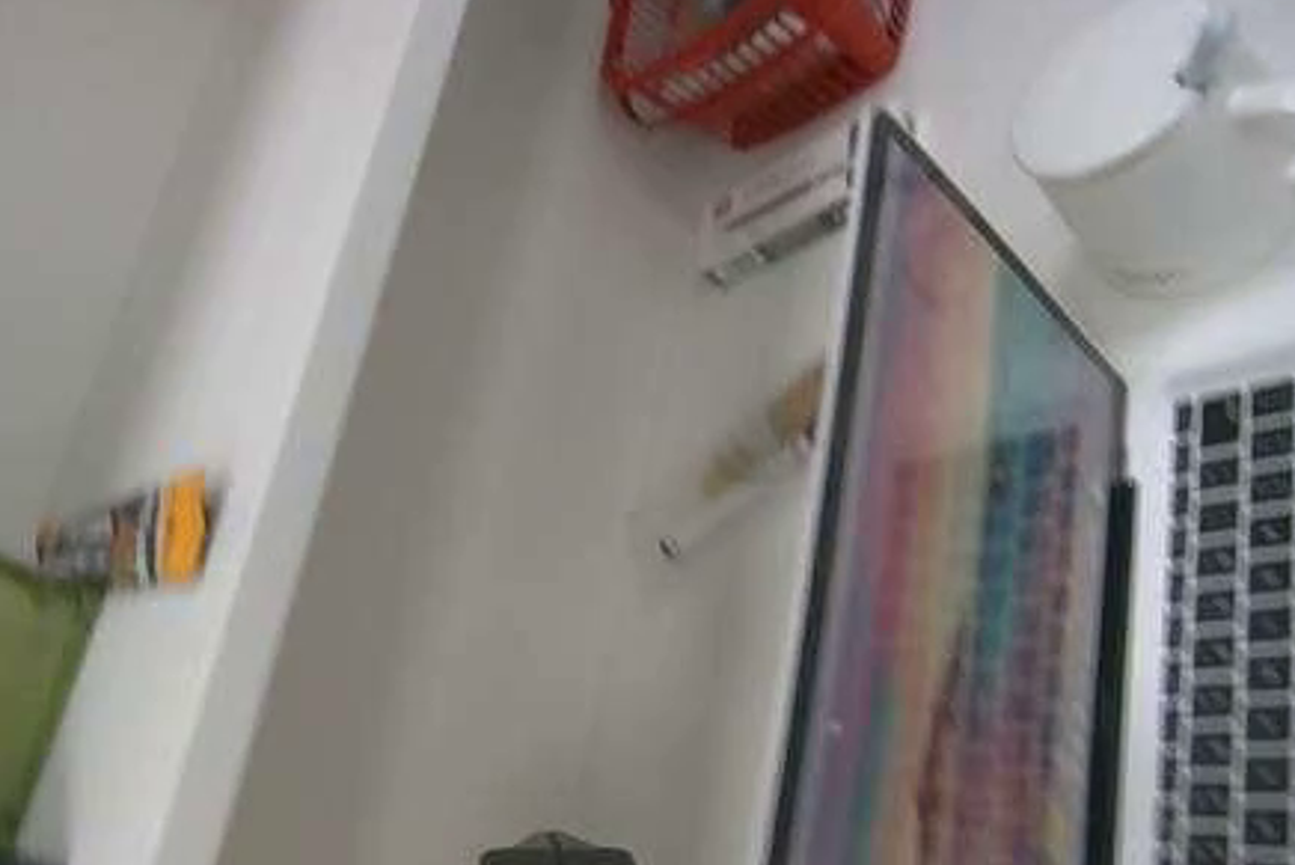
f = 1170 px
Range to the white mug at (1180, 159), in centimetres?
44.7 cm.
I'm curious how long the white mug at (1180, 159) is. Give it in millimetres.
120 mm.
